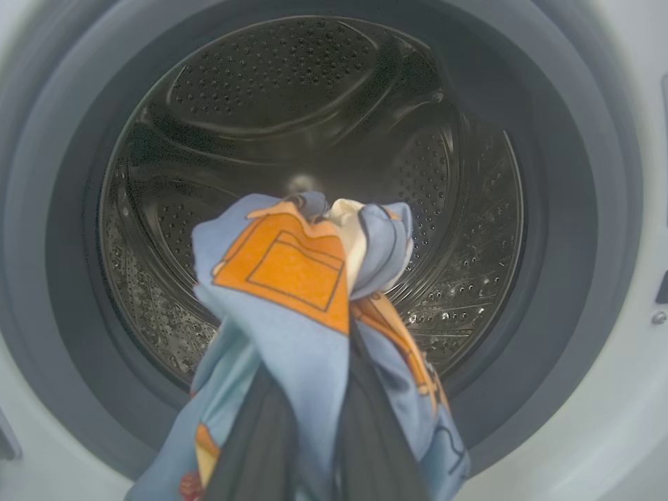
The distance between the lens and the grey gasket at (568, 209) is 19.6 centimeters.
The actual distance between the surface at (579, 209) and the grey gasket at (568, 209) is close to 0.8 centimeters.
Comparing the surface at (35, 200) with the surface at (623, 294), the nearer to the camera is the surface at (35, 200).
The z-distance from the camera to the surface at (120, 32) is 12.4 centimeters.
